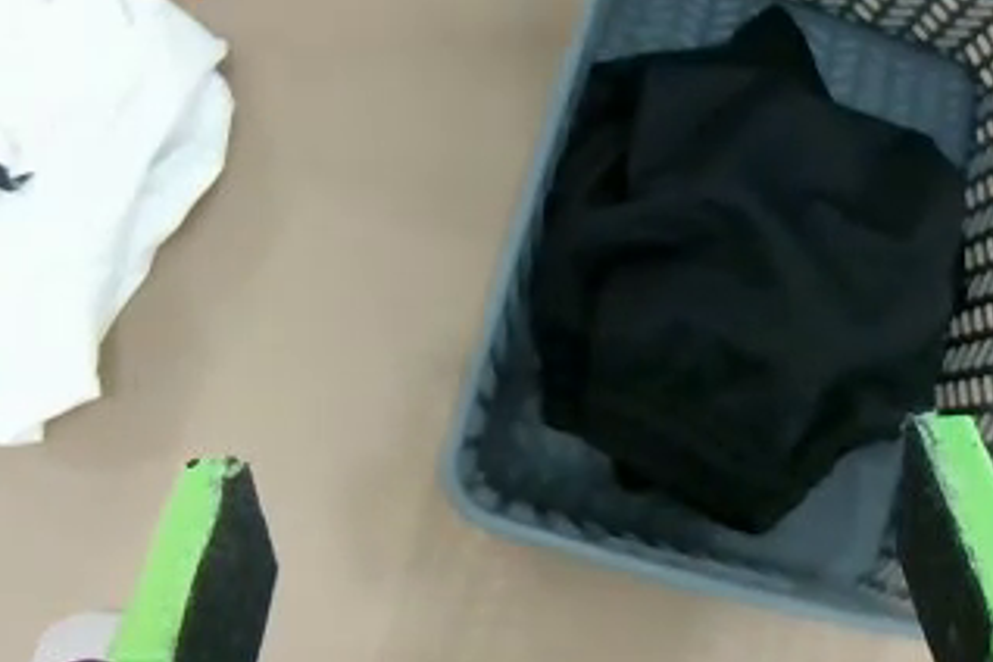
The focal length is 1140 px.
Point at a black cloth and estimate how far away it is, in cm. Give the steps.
Pixel: (747, 254)
Endpoints: (544, 225), (951, 309)
Size in pixels = √((951 − 544)² + (309 − 225)²) = 416 px
Real size ≈ 16.1 cm
Depth = focal length × real size / size in pixels = 1140 × 16.1 / 416 = 44.1 cm
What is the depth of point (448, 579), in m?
0.492
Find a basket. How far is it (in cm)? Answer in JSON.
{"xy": [950, 23], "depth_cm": 55.7}
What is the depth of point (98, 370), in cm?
49.1
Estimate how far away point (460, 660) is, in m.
0.483
